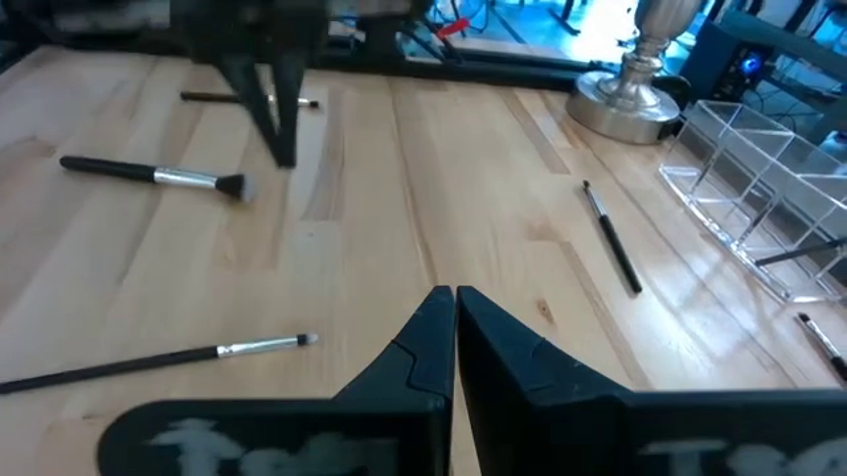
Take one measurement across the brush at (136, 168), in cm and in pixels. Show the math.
True size ≈ 14.1 cm
Endpoints: (68, 156), (254, 190)
Size in the image = sqrt((254 - 68)^2 + (190 - 156)^2) = 189 px
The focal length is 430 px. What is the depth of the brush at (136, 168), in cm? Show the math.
Depth = focal length * true size / size in the image = 430 * 14.1 / 189 = 32.1 cm
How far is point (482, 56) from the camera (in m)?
0.58
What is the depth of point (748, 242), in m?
0.38
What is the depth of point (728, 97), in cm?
296.0
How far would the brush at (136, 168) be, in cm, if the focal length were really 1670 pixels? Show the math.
Depth = focal length * true size / size in the image = 1670 * 14.1 / 189 = 124.6 cm
